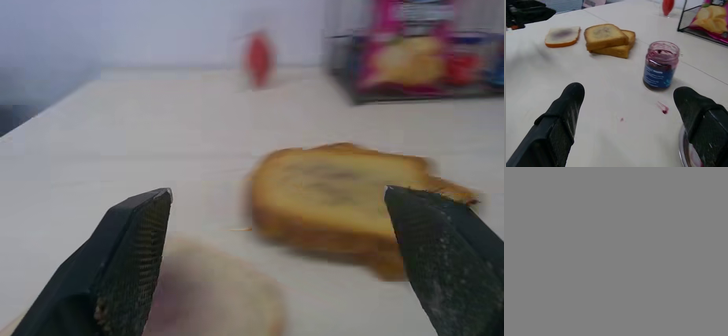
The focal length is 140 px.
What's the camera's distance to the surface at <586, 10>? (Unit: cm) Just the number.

66.6

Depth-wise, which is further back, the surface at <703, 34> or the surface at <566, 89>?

surface at <703, 34>

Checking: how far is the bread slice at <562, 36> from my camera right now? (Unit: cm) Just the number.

43.5

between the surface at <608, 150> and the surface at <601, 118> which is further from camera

surface at <601, 118>

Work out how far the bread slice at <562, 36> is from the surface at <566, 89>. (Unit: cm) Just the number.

40.1

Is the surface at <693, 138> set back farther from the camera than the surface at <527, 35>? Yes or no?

No.

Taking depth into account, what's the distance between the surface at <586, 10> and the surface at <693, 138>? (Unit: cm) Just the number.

72.9

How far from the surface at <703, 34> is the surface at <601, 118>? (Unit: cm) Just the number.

43.7

